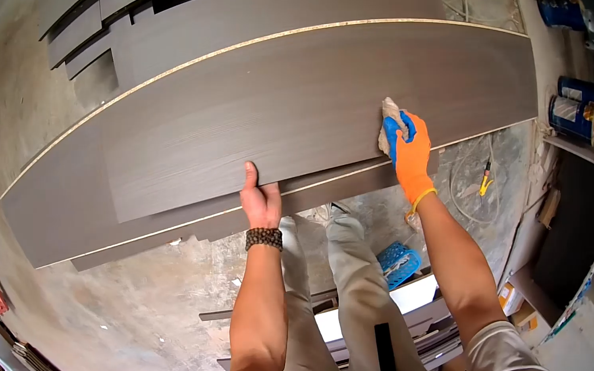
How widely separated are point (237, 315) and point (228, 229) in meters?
0.374

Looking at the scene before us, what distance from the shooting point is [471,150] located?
0.998 meters

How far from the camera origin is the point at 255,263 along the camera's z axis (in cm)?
40.7

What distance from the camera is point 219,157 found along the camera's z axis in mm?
497

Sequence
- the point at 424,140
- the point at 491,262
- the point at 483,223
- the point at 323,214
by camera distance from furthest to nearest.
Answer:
the point at 491,262 > the point at 483,223 > the point at 323,214 > the point at 424,140

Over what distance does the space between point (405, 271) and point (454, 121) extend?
803 millimetres

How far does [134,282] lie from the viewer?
3.159ft

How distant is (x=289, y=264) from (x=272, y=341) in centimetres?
39.5

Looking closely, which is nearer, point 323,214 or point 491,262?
point 323,214

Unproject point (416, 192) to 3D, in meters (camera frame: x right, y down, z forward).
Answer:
(0.227, 0.013, 0.425)

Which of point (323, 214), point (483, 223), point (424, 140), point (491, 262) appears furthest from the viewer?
point (491, 262)

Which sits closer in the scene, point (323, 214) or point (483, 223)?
point (323, 214)

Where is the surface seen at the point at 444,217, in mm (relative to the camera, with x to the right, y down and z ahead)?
(251, 53, 359)

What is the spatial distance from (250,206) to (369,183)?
0.387 meters

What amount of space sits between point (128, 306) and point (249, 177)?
49.19 inches

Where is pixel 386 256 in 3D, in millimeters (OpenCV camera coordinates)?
(432, 341, 1093)

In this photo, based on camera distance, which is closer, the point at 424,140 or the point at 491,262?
the point at 424,140

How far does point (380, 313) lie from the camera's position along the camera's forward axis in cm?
46.4

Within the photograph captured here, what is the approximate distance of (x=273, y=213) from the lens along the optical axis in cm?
46.4

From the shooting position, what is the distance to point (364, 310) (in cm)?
47.0

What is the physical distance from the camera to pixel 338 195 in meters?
0.702

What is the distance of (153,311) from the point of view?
1.082m

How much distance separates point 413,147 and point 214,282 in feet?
3.335
